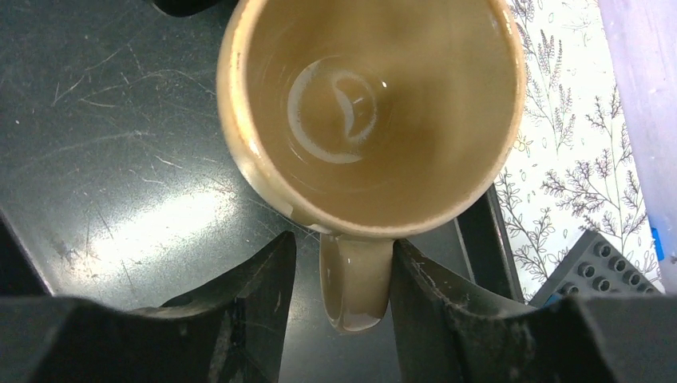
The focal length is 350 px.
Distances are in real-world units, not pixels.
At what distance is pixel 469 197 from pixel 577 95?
15.9 cm

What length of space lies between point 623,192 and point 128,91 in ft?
0.963

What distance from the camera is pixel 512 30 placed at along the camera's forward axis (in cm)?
9.6

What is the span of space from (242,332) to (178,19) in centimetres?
15.3

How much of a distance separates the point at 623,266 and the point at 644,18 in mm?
145

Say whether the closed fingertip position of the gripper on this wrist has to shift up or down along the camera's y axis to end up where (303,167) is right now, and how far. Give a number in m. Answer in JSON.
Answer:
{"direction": "up", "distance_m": 0.030}

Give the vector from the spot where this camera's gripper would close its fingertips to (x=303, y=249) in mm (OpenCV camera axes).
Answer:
(-20, 11, 39)

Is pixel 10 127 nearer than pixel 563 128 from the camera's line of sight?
Yes

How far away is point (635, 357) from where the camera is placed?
3.0 centimetres

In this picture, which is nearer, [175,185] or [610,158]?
[175,185]

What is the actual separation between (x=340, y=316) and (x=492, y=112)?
0.086 m

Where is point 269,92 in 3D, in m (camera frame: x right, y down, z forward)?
(-0.028, -0.040, 0.134)

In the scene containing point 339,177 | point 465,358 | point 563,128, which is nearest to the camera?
point 465,358

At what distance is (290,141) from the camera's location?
0.150 metres

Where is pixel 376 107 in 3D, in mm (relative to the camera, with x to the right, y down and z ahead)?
(16, -41, 159)

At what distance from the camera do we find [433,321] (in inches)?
2.68

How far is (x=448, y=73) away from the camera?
0.400ft

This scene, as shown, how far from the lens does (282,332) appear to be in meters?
0.114

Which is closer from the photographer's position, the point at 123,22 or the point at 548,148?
the point at 123,22

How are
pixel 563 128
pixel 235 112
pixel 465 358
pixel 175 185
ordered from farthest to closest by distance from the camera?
pixel 563 128 → pixel 175 185 → pixel 235 112 → pixel 465 358

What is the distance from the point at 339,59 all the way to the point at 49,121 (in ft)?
0.446

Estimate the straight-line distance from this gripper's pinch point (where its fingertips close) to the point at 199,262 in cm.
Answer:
8.1

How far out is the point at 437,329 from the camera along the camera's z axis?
0.212 feet

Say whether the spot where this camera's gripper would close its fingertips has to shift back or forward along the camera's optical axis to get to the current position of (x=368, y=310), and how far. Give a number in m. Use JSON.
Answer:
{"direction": "back", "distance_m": 0.026}

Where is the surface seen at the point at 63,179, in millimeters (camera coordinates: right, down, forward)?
(-132, -7, 162)

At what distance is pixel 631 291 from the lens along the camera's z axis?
0.726 feet

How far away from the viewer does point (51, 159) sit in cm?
15.9
